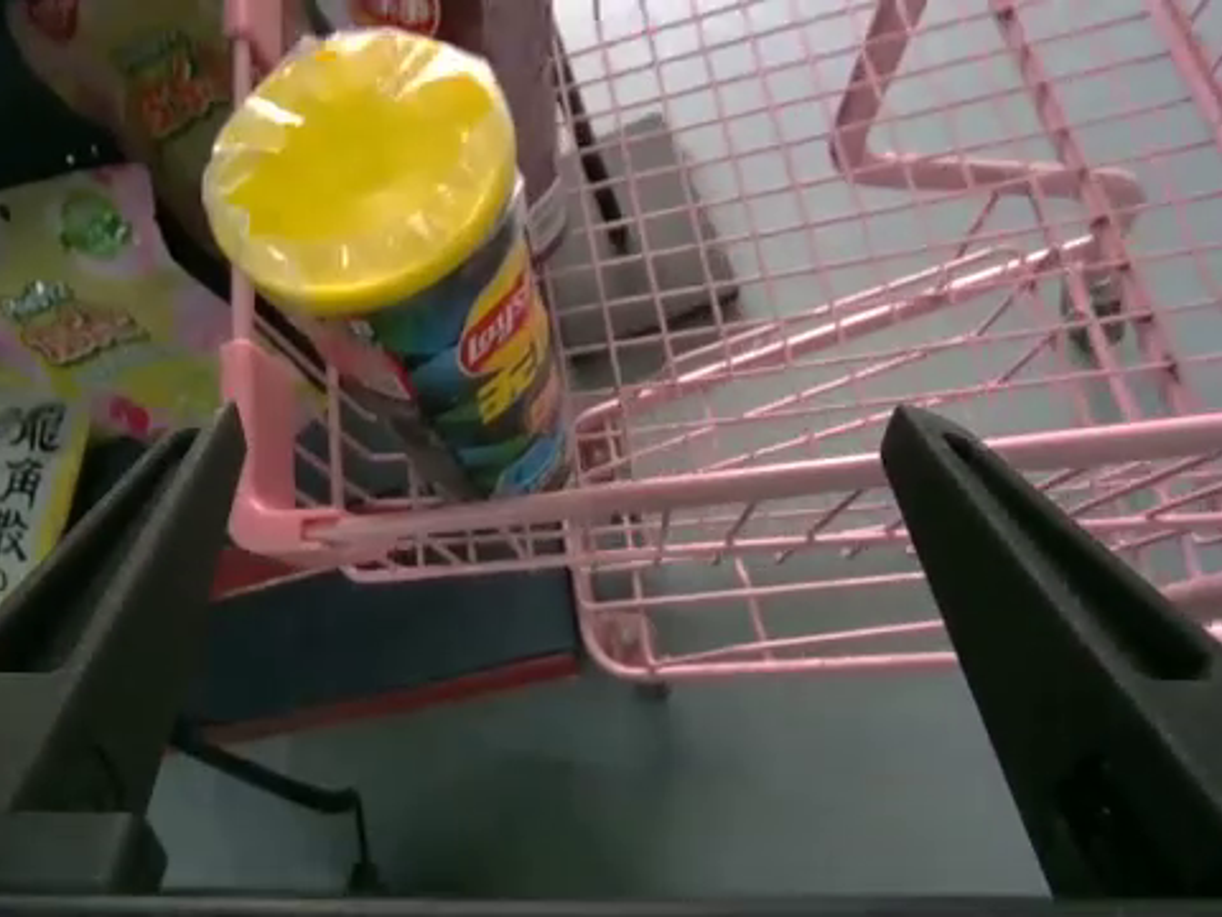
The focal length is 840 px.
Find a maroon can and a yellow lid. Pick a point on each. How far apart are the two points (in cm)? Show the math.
Maroon can: at (518, 47), depth ≈ 29.1 cm
Yellow lid: at (360, 177), depth ≈ 17.8 cm
Offset in the image plane ≈ 9.2 cm
Depth offset = 29.1 - 17.8 = 11.3 cm
Straight-line distance = √(offset in the image plane² + depth offset²) = √(9.2² + 11.3²) = 14.6 cm
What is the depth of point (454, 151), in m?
0.174
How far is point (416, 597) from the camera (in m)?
0.900
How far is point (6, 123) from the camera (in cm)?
55.5
